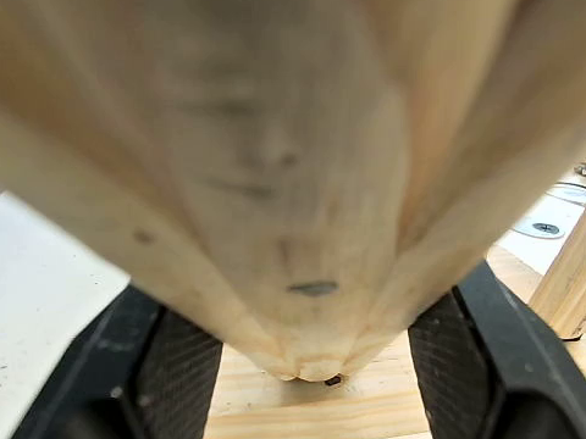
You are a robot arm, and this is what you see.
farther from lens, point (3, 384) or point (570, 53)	point (3, 384)
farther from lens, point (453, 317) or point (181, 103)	point (453, 317)
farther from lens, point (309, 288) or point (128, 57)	point (309, 288)
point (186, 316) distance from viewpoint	0.069m
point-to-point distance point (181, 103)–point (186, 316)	0.041m
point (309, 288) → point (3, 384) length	0.212m
